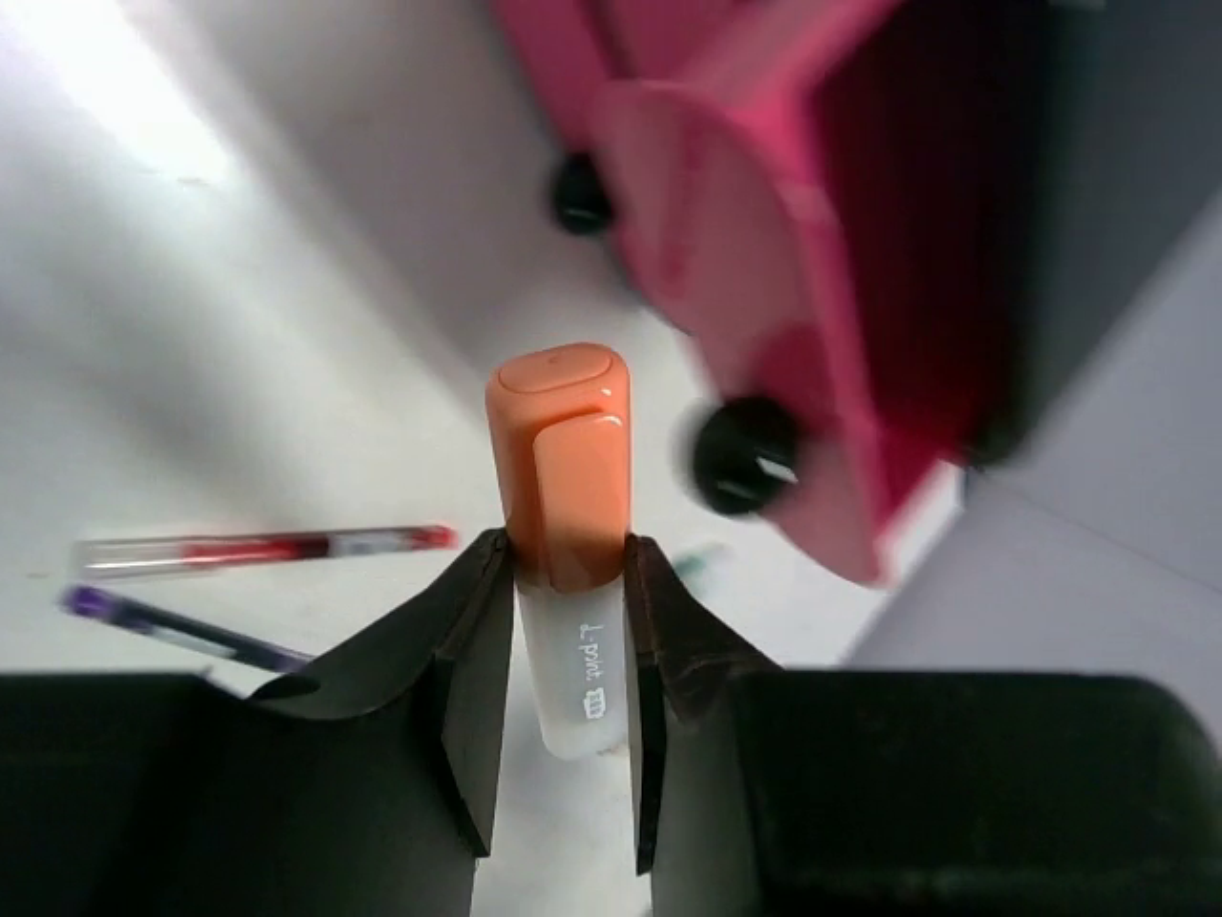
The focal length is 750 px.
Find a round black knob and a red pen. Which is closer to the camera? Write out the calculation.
Round black knob: at (745, 457), depth ≈ 17.3 cm
Red pen: at (128, 558), depth ≈ 25.1 cm
Comparison: 17.3 < 25.1
Answer: round black knob
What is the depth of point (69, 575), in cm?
24.1
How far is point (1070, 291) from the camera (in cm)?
19.0
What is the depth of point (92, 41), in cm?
18.6
